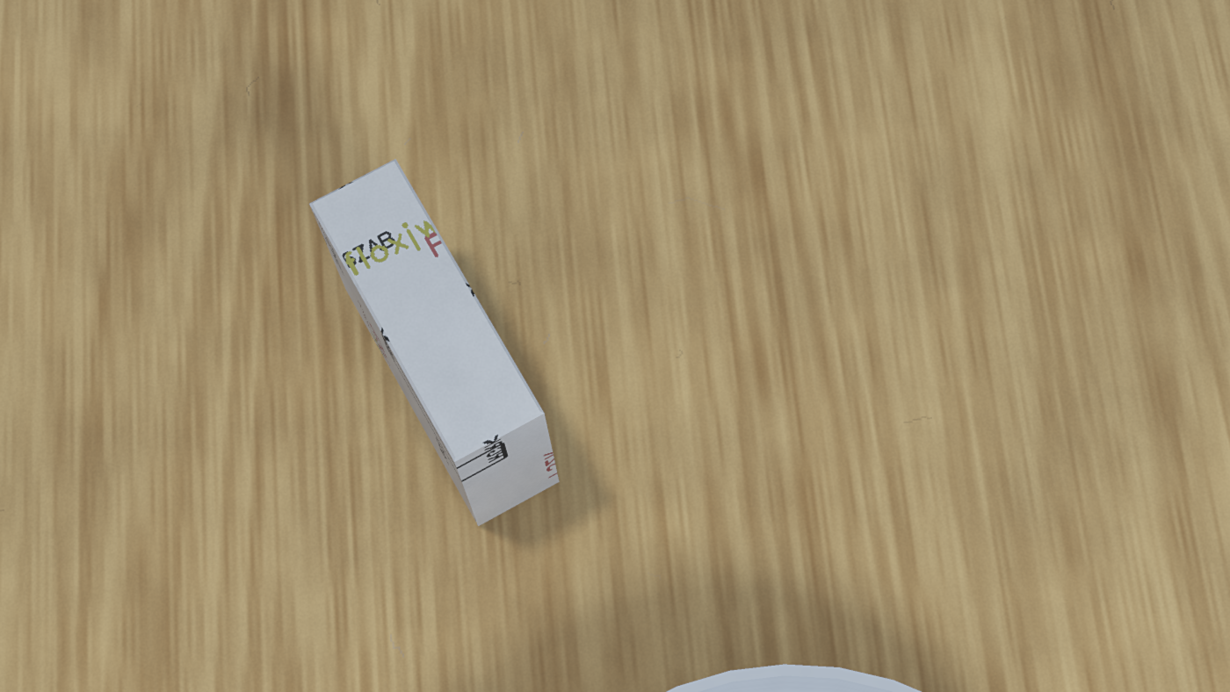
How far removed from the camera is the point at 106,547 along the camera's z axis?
620 mm

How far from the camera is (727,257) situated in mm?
645

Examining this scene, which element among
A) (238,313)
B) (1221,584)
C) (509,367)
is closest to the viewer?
(509,367)

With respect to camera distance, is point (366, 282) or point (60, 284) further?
point (60, 284)

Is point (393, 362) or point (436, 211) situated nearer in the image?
point (393, 362)

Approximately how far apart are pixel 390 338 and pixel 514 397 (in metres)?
0.04

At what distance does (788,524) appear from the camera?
0.61 meters

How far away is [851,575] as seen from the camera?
23.96 inches

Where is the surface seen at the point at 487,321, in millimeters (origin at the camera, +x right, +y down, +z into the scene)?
(-35, -7, 569)

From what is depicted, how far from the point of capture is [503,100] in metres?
0.67

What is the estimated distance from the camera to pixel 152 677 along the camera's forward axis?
0.61 metres

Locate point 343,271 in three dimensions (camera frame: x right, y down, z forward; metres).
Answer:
(-0.078, -0.021, 0.596)

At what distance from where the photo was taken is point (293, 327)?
0.64m

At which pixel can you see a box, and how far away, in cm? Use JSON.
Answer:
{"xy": [437, 342], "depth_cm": 56.7}

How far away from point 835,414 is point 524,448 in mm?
104

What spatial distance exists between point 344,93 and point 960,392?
0.716 feet

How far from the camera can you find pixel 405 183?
1.916 feet

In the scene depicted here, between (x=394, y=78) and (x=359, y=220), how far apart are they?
0.340ft
